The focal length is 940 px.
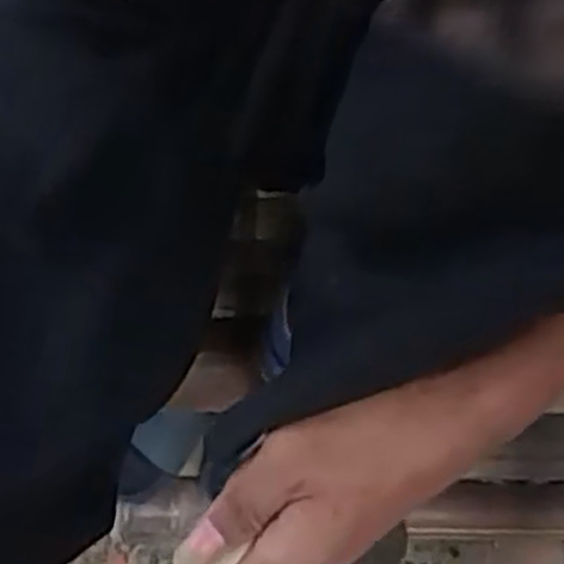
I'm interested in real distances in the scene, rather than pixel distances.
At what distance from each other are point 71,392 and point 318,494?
0.583 feet

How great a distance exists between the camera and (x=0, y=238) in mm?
443

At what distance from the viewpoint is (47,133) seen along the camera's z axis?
1.436 feet

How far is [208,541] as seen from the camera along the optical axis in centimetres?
35.5

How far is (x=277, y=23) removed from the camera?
35.8cm

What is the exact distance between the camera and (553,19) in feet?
0.630

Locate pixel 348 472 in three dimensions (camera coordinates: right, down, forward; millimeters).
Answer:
(23, 66, 327)

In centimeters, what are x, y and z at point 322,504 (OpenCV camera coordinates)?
(1.4, 7.8, 32.8)

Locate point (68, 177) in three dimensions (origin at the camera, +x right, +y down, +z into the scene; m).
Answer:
(-0.100, -0.049, 0.431)

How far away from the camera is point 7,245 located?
1.449ft

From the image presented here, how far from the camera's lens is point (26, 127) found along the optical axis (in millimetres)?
444

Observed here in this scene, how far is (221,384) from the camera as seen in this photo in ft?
1.913

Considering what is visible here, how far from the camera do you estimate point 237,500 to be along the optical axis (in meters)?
0.349
